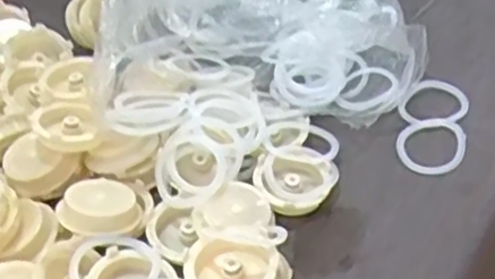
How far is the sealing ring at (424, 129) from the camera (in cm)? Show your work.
Edges: (395, 146), (466, 146)
Real size ≈ 5.8 cm
Size in the image = 466 - 395 = 71 px
Focal length ≈ 720 px
Depth = focal length × real size / size in the image = 720 × 5.8 / 71 = 58.8 cm
